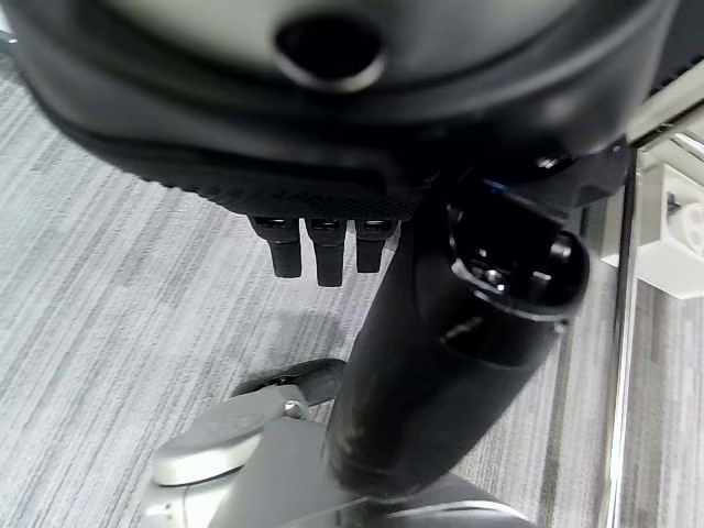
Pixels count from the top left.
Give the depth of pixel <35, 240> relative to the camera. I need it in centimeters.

52 cm

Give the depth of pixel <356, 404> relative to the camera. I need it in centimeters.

8 cm

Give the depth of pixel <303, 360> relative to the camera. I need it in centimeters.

58 cm

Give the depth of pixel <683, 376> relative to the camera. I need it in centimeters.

84 cm

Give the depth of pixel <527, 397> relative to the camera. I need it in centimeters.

69 cm

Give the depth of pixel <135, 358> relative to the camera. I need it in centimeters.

52 cm

